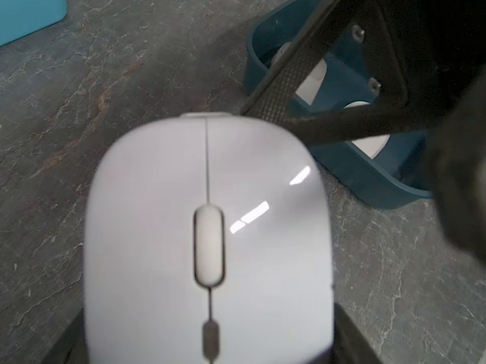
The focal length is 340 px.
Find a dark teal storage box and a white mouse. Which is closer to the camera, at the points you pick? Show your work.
Dark teal storage box: pixel (384, 181), depth ≈ 30.2 cm
White mouse: pixel (209, 244), depth ≈ 6.8 cm
Depths: 6.8 < 30.2
Closer to the camera: white mouse
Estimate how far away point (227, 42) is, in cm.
44.7
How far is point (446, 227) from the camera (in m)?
0.043
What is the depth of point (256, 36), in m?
0.375
